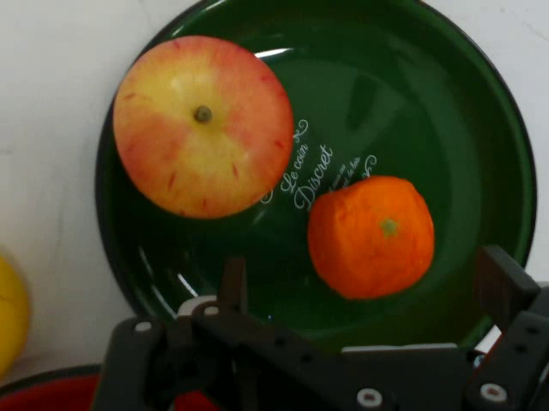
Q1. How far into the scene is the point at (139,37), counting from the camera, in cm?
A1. 29.5 cm

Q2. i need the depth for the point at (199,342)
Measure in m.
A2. 0.128 m

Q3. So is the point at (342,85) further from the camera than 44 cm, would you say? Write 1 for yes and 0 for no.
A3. 0

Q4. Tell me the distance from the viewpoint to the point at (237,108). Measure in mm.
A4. 220 mm

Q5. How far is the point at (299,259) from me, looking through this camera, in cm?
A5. 28.1 cm

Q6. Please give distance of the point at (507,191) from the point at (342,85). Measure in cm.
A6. 10.5 cm

